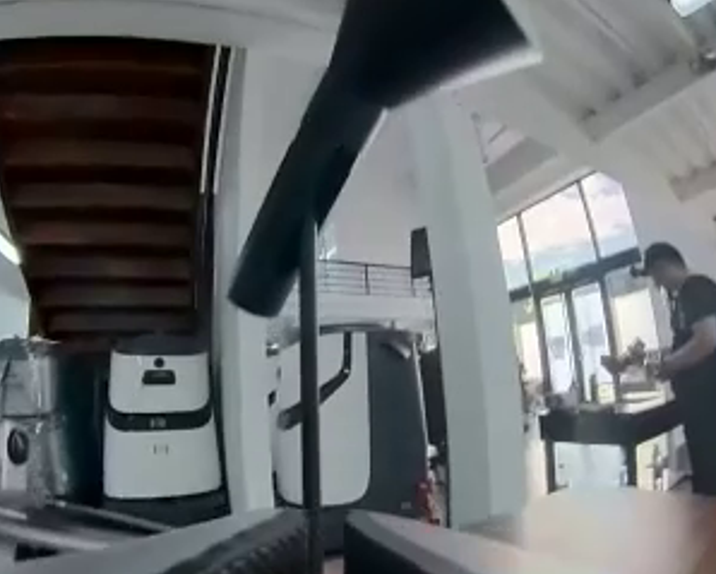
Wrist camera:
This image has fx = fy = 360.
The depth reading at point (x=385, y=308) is 22.9 ft.
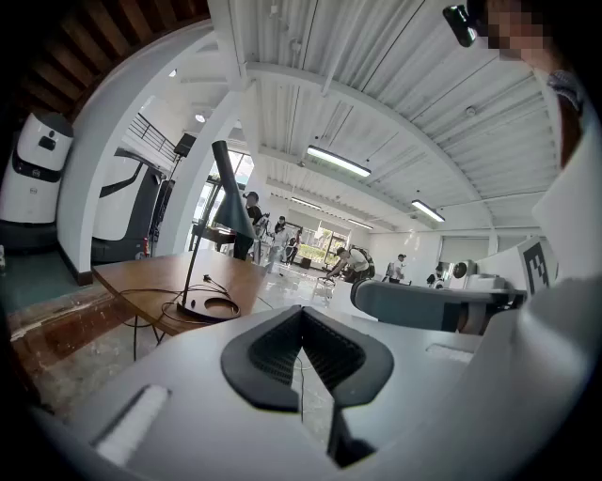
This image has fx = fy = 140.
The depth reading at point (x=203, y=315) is 1.2 ft.
